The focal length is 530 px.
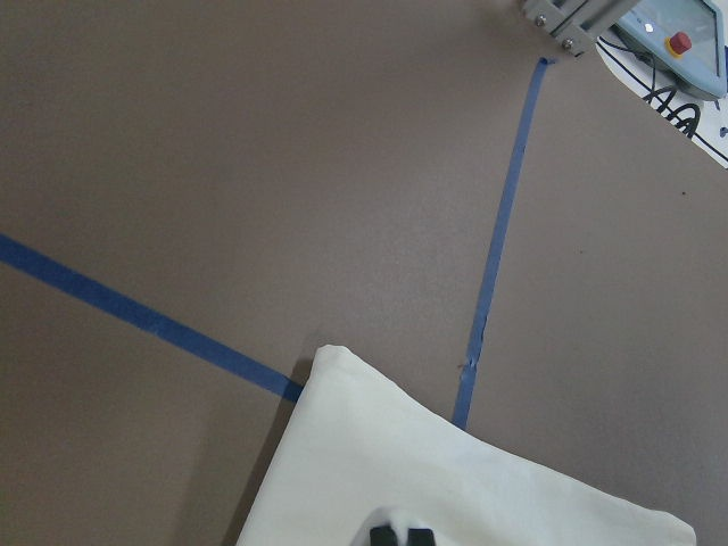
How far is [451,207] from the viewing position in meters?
0.350

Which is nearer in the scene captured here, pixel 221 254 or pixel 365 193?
pixel 221 254

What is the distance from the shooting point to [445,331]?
31.4cm

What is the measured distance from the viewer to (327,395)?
25.9cm

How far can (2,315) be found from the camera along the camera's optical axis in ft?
0.699

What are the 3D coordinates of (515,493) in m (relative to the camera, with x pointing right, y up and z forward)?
(0.087, -0.125, 0.305)

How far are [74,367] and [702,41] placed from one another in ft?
3.158

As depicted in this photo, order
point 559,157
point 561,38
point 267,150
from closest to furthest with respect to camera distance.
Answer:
point 267,150, point 559,157, point 561,38

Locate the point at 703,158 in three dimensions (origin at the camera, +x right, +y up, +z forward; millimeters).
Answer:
(345, 120, 537)

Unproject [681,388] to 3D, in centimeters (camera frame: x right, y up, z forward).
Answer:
(24.1, -8.5, 40.1)

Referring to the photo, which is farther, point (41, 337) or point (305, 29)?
point (305, 29)

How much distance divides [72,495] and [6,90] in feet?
0.600

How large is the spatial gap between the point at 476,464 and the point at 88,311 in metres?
0.217

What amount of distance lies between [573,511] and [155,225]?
281 millimetres

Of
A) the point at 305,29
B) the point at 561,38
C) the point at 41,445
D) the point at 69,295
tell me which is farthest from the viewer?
the point at 561,38

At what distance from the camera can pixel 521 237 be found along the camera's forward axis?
37.3cm

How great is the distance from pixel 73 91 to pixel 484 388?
0.270 m

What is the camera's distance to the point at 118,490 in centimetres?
21.2

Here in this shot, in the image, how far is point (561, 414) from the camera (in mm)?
334

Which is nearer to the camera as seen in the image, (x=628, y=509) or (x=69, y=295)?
(x=69, y=295)

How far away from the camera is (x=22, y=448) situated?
202 mm

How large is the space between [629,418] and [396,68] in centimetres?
29.0

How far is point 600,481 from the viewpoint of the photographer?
1.079ft
